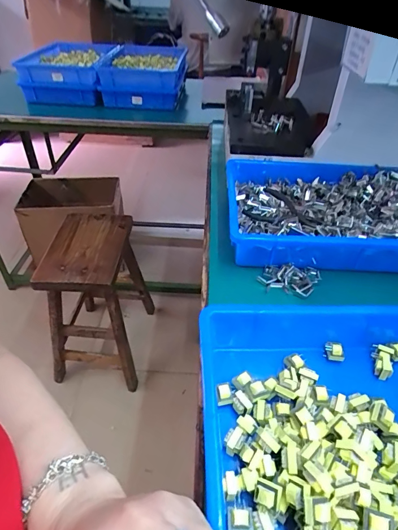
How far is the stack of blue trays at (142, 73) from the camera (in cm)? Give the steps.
Edges: (97, 73), (186, 73)
Actual span ≈ 29.6 cm
Span in the image = 186 − 97 = 89 px
Focal length ≈ 350 px
Distance from the camera = focal length × actual span ÷ span in the image = 350 × 29.6 ÷ 89 = 116.4 cm
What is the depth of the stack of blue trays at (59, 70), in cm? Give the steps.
Edges: (17, 83), (118, 46)
Actual span ≈ 35.0 cm
Span in the image = √((118 − 17)² + (83 − 46)²) = 108 px
Distance from the camera = focal length × actual span ÷ span in the image = 350 × 35.0 ÷ 108 = 113.4 cm
